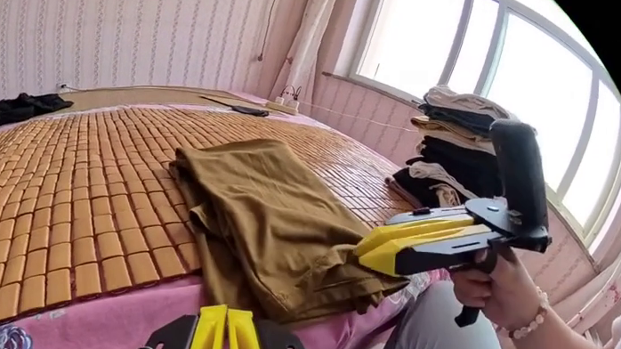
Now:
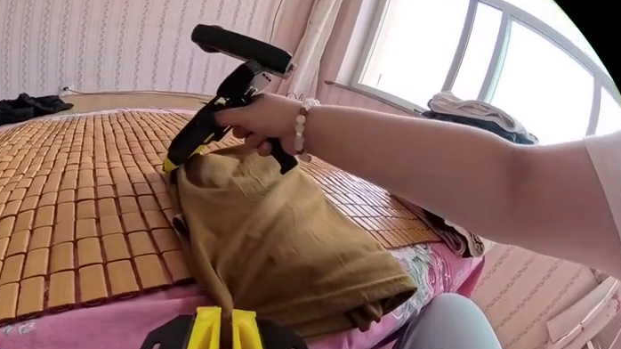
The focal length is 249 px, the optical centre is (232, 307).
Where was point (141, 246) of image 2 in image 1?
[158, 239]
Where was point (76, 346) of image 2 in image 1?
[106, 329]
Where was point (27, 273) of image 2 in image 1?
[51, 266]
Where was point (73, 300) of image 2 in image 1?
[99, 289]
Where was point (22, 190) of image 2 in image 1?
[35, 189]
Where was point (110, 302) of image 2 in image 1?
[134, 290]
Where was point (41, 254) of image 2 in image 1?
[63, 248]
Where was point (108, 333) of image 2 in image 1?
[134, 317]
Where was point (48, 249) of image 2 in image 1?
[69, 244]
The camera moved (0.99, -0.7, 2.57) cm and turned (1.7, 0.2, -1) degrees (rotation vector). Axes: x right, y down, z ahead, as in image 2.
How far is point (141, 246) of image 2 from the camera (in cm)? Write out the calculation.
In image 1: (158, 239)
Lens distortion: small
Without the rotation = (158, 239) rotated by (-1.7, -0.2, 1) degrees = (159, 246)
Parallax in x = 159 - 141 = 18 px
Pixels from centre = 159 - 232 = -73 px
Depth = (focal length * move right - pixels from centre * move ahead) / parallax = (249 * 0.99 - (-73) * 2.57) / 18 = (246.51 - (-187.61)) / 18 = 434.12 / 18 = 24.1 cm
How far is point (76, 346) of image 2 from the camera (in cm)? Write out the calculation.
In image 1: (106, 329)
Lens distortion: too large to triangulate
Estimated depth ~ 16.0 cm
